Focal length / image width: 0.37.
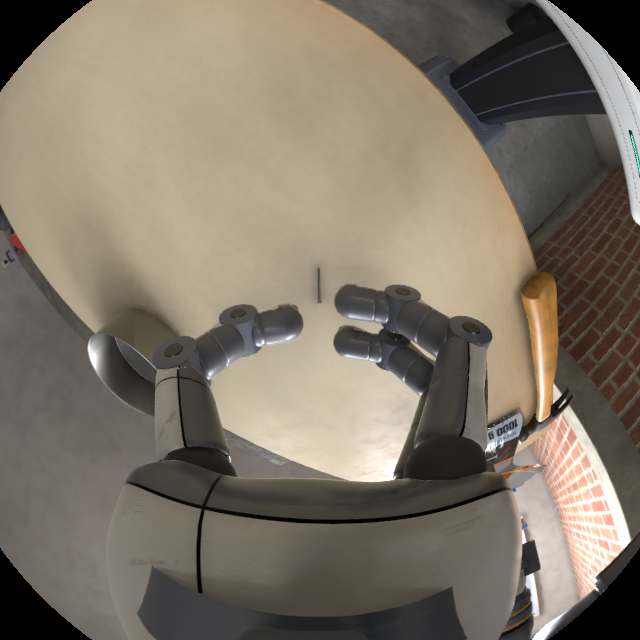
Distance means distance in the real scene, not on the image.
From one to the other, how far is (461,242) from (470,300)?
4.7cm

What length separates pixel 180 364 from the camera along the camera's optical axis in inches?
2.87

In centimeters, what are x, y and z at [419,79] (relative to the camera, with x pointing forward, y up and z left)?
(7.6, 13.8, -5.7)

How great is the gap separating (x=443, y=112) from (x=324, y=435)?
1.003 feet

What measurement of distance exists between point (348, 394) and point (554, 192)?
188.4 cm

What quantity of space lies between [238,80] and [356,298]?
0.469 ft

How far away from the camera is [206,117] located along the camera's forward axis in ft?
0.299

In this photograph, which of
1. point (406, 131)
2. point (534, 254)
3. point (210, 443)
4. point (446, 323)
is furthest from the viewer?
point (534, 254)

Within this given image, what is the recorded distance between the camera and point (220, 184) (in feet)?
0.379

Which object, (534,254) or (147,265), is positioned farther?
(534,254)

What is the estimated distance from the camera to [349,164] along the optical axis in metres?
0.110

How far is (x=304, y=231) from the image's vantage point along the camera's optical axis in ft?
0.433

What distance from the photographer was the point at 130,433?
1.222 metres

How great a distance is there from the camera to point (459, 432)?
40 mm

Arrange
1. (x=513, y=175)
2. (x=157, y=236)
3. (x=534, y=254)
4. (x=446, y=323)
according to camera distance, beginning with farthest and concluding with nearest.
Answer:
1. (x=534, y=254)
2. (x=513, y=175)
3. (x=157, y=236)
4. (x=446, y=323)

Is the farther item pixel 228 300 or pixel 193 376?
pixel 228 300

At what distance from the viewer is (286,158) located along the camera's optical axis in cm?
10.9

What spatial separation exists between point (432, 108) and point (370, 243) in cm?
9.6

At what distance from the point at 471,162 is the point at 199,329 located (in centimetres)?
22.6

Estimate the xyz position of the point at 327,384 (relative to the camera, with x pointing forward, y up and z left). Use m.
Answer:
(0.199, -0.056, -0.006)

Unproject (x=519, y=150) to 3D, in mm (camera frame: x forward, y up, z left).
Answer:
(761, 981, -1154)

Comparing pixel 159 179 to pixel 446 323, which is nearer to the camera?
pixel 446 323

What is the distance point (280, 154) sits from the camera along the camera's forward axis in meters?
0.107
